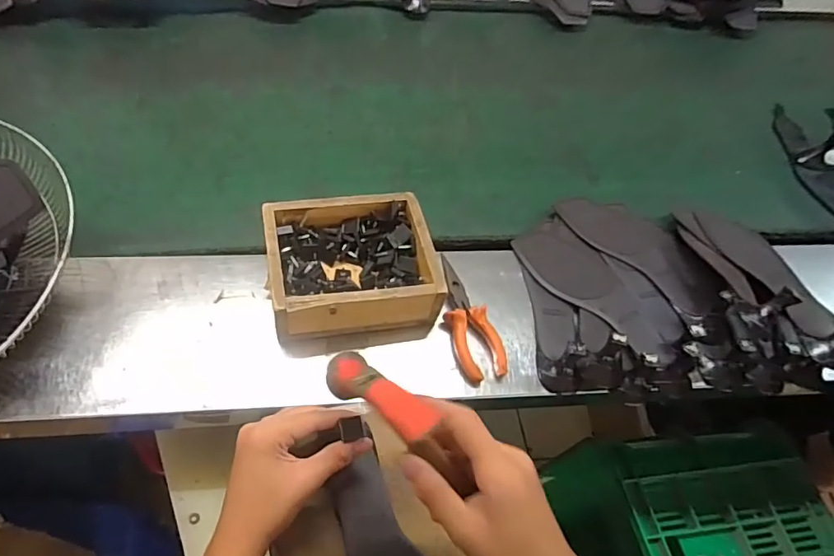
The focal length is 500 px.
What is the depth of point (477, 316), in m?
0.56
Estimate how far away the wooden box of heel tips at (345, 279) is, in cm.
56.3
